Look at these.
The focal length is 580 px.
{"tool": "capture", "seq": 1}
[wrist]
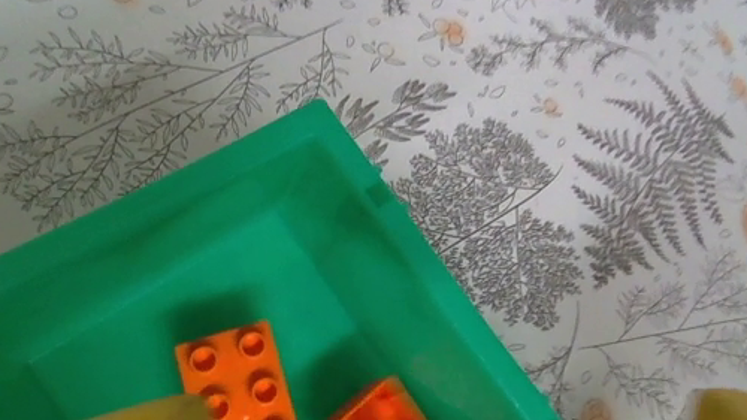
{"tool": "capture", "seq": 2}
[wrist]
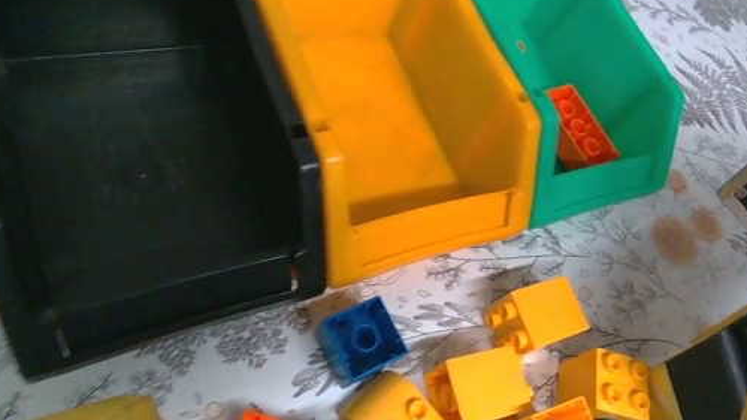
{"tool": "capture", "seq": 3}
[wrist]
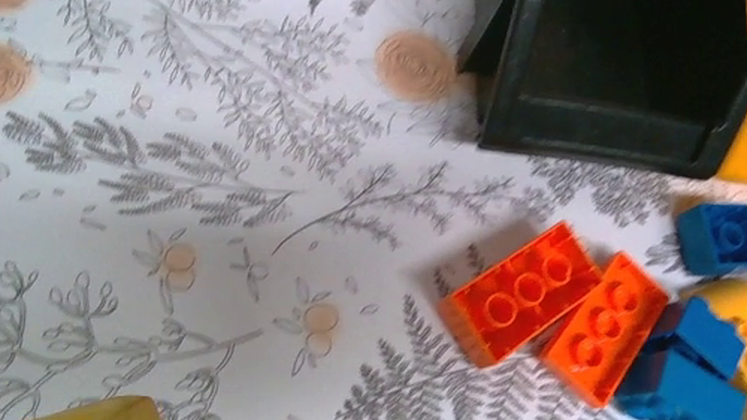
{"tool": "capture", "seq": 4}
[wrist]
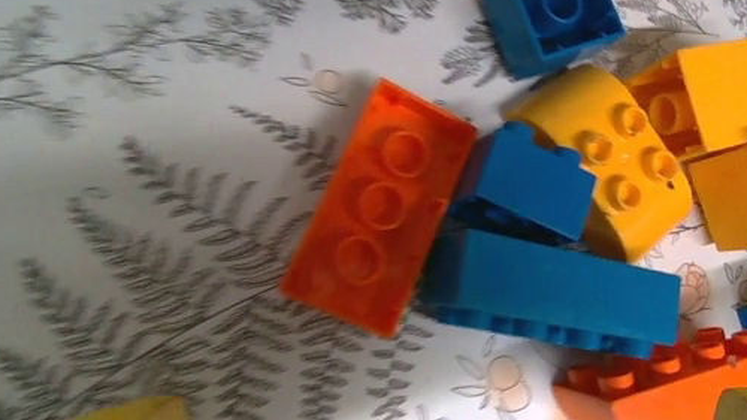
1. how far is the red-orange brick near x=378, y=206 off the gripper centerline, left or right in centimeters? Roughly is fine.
About 2 centimetres left.
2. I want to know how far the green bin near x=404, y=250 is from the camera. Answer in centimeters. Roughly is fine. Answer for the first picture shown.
The depth is 17 centimetres.
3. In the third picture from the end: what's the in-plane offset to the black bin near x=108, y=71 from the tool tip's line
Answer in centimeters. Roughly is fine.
The offset is 18 centimetres left and 0 centimetres up.
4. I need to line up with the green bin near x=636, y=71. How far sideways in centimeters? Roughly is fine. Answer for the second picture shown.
13 centimetres right, approximately.
